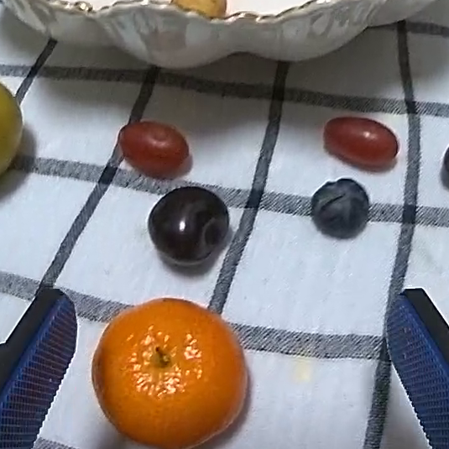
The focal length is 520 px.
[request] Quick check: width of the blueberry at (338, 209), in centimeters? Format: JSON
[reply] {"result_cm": 2.1}
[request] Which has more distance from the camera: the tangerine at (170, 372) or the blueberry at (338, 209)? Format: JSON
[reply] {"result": "blueberry"}
